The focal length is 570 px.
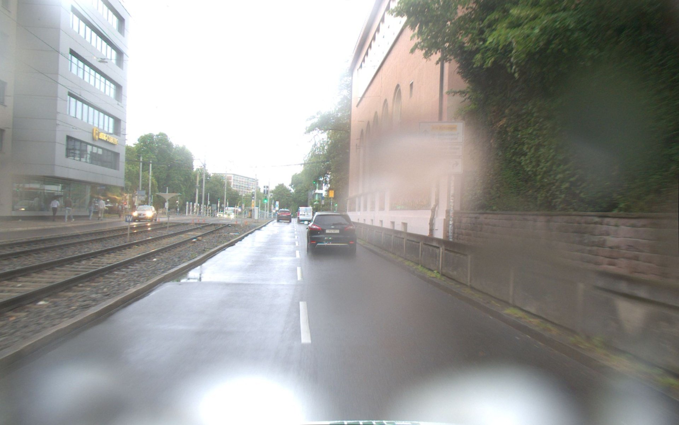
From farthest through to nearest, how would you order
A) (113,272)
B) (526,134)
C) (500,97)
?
(500,97) → (526,134) → (113,272)

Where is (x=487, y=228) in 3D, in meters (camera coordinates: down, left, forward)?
(0.53, -4.02, 16.13)

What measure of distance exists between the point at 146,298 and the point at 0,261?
736 cm

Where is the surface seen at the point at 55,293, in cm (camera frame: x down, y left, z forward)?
(137, 491, 968)

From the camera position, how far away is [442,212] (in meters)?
21.2

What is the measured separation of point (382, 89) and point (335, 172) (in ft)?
95.6

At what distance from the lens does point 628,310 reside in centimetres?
591

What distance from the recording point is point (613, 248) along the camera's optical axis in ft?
32.1

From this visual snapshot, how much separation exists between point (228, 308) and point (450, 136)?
39.0ft

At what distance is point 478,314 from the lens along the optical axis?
28.3 feet

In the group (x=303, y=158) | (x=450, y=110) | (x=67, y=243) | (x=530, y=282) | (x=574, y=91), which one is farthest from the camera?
(x=303, y=158)

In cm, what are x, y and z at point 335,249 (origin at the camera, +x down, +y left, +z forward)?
(138, 36, 2051)

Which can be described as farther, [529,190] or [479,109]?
[479,109]

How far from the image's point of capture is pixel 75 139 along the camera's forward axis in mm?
42995

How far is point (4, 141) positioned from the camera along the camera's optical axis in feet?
126

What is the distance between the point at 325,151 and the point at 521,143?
6418 cm

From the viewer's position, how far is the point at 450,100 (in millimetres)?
21098

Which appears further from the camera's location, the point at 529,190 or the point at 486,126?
the point at 486,126

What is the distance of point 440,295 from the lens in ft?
35.1

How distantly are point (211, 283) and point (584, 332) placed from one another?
25.1 ft

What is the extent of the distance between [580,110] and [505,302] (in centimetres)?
474

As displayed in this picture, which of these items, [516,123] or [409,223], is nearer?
[516,123]

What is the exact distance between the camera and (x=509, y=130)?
1493cm
